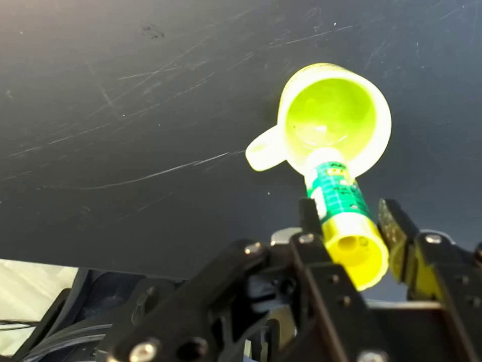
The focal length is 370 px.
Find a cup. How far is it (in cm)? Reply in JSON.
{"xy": [334, 114], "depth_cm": 36.6}
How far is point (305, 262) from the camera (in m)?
0.111
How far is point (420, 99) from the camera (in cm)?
36.6
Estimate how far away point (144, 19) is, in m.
0.335
